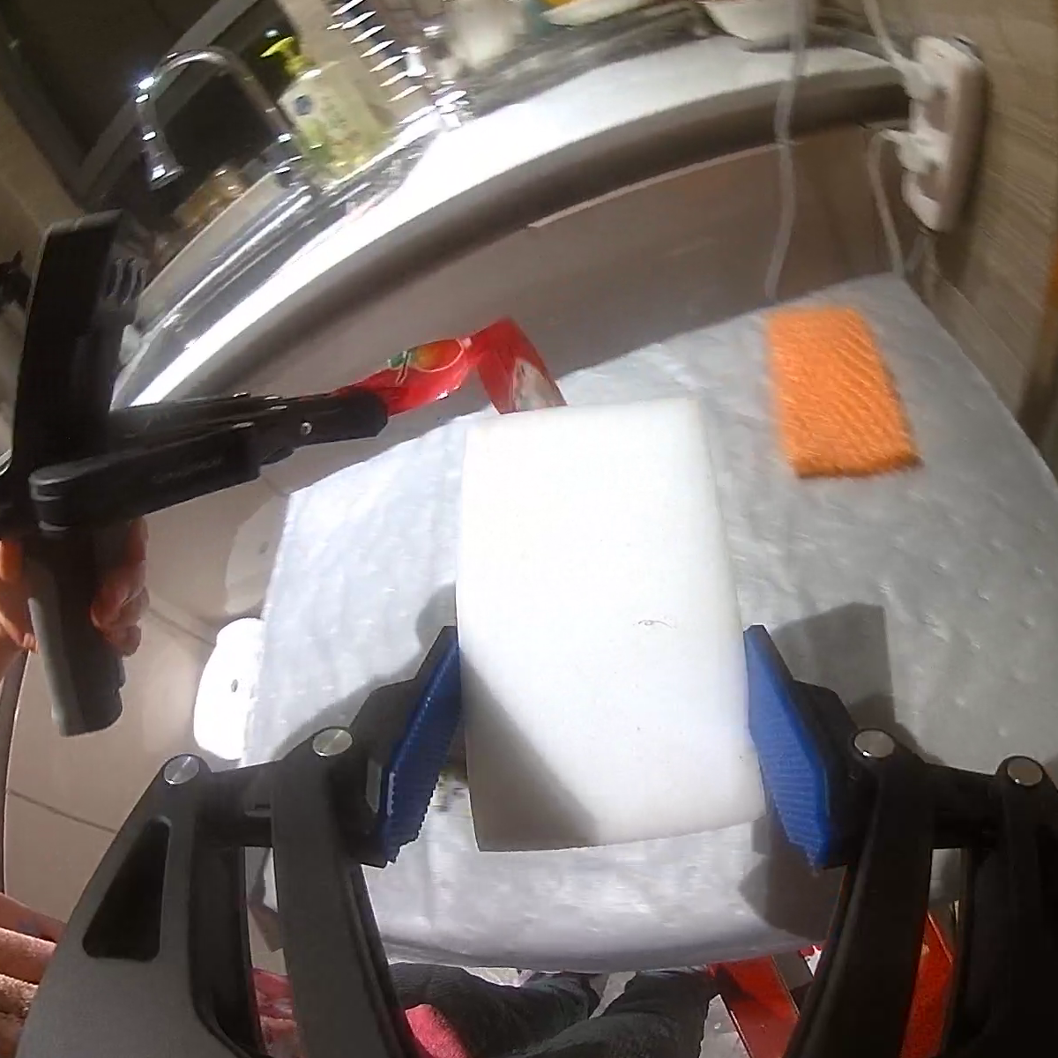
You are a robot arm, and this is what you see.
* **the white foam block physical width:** 6.0 centimeters
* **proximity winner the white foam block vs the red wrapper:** The white foam block
